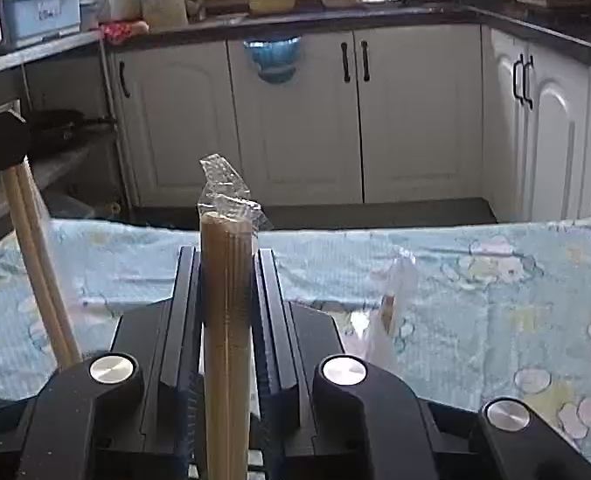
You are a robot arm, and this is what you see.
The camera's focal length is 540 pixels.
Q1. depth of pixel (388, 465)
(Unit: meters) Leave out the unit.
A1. 0.064

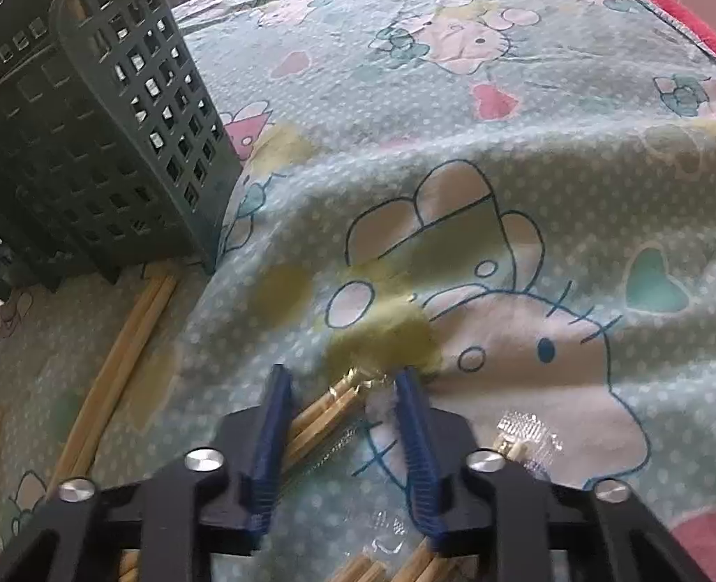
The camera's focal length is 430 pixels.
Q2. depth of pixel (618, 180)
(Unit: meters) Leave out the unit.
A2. 0.133

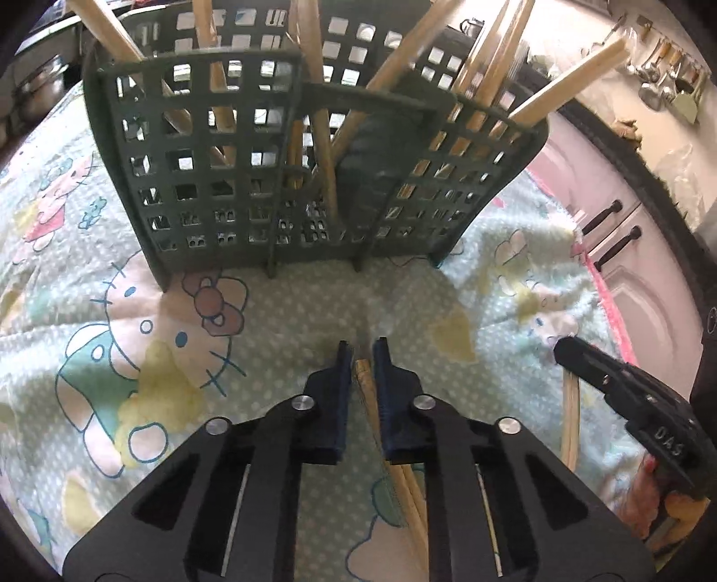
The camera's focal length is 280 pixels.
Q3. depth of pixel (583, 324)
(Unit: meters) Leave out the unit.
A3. 0.204

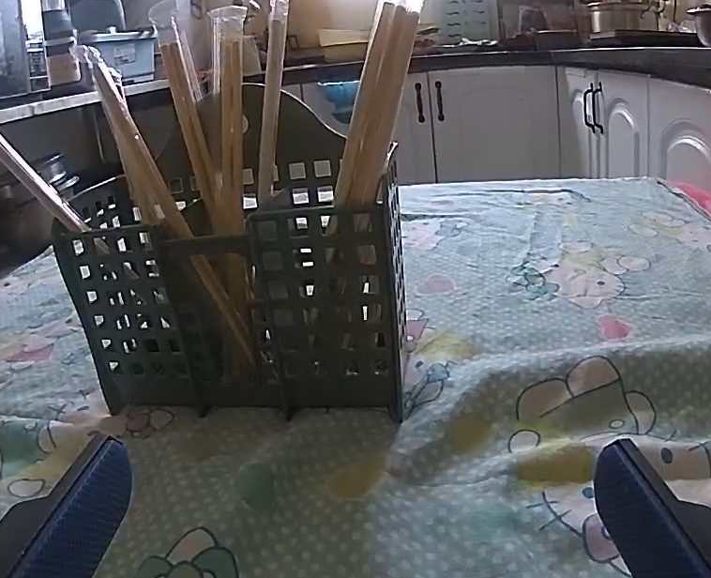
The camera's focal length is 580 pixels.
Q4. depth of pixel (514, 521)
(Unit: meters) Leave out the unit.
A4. 0.200

